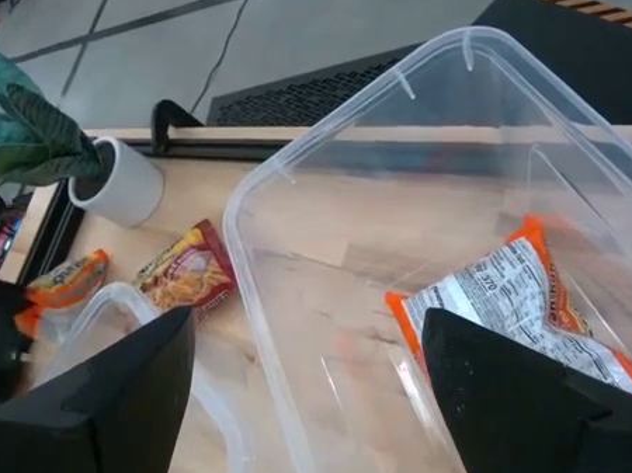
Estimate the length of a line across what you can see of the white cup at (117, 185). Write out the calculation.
Real span: about 9.3 cm
Edges: (99, 215), (138, 152)
Span in pixels = sqrt((138 - 99)^2 + (215 - 152)^2) = 74 px
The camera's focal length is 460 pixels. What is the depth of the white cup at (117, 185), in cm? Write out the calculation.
Distance from the camera = focal length * real span / span in pixels = 460 * 9.3 / 74 = 57.8 cm
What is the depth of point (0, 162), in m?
0.455
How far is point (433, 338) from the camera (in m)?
0.100
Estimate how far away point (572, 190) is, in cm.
25.6
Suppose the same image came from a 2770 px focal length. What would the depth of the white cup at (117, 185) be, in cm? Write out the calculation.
Distance from the camera = focal length * real span / span in pixels = 2770 * 9.3 / 74 = 348.1 cm
